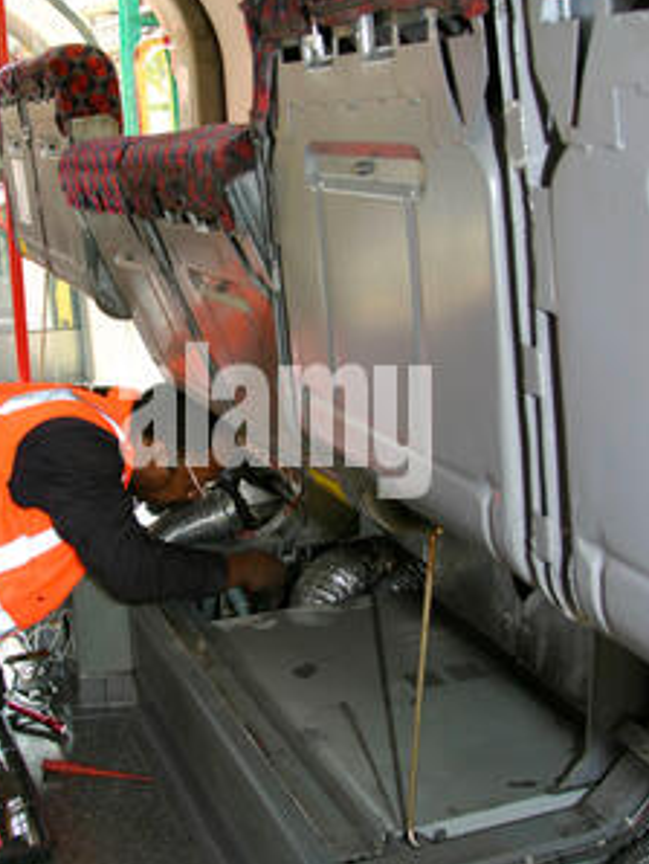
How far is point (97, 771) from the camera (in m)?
2.863
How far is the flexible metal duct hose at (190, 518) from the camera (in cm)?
324.6
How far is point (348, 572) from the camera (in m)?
2.990
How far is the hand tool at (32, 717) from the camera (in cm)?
307.6
